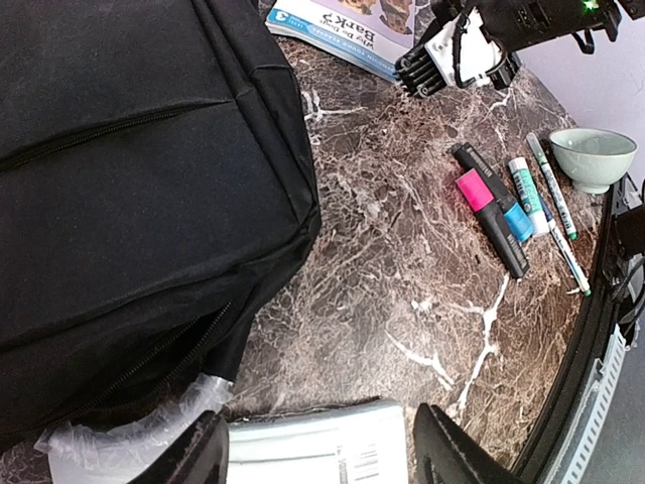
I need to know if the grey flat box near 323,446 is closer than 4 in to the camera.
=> no
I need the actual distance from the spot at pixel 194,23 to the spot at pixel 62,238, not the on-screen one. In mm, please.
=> roughly 164 mm
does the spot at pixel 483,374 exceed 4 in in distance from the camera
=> yes
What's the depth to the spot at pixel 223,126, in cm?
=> roughly 18.4 cm
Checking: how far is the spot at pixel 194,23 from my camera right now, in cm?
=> roughly 19.3 cm
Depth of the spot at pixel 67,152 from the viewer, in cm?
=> roughly 14.4 cm
